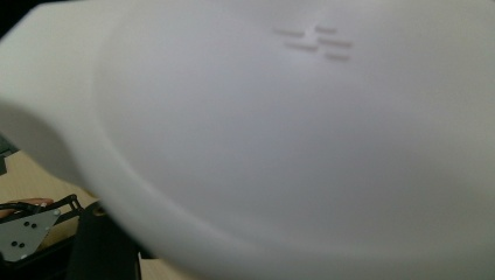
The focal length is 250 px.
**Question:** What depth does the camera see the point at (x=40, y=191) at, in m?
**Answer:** Close to 0.415m.

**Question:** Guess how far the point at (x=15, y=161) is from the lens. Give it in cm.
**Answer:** The camera is 42.6cm from the point at (x=15, y=161).

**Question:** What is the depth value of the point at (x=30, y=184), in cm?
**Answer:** The camera is 41.7cm from the point at (x=30, y=184).

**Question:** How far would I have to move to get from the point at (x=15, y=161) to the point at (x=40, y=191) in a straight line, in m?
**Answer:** Roughly 0.071m.

